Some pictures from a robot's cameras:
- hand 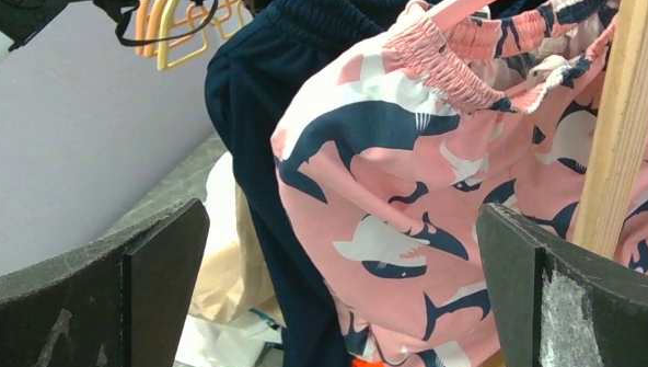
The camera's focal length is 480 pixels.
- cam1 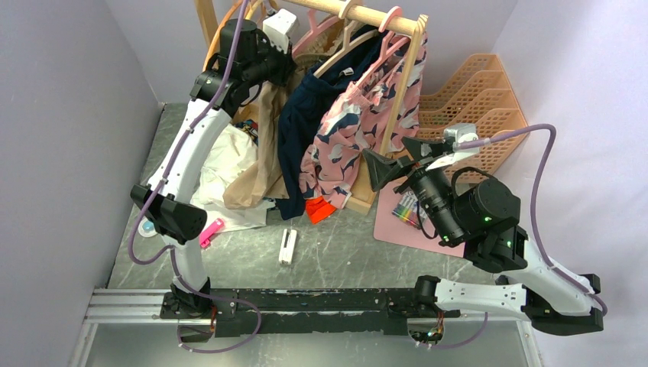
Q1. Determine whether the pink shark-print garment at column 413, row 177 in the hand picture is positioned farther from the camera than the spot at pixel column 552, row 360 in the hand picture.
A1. Yes

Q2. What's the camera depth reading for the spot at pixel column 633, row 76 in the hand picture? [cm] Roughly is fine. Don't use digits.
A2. Twenty-five centimetres

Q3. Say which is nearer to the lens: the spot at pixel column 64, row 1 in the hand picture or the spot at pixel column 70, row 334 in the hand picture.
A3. The spot at pixel column 70, row 334 in the hand picture

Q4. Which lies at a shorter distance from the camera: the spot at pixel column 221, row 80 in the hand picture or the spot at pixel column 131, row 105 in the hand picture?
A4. The spot at pixel column 221, row 80 in the hand picture

